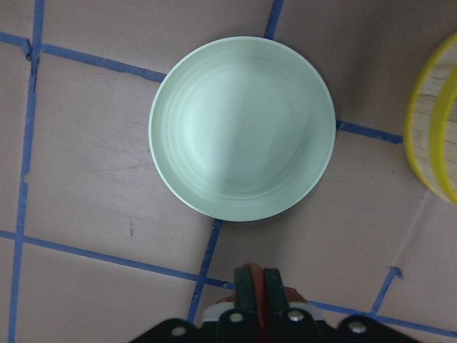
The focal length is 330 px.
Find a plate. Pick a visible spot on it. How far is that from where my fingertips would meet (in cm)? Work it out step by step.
Where the fingertips would meet: at (256, 291), depth ≈ 16.0 cm
Plate: at (241, 119), depth ≈ 37.2 cm
Ahead = object depth − fingertip depth = 37.2 − 16.0 = 21.2 cm
Right of the fingertips ≈ 0.0 cm
Down from the fingertips ≈ -11.7 cm
Total distance = √(ahead² + right² + down²) = √(21.2² + 0.0² + (-11.7)²) = 24.2 cm
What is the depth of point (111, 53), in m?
0.355
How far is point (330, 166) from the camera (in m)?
0.391
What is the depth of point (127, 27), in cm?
34.7
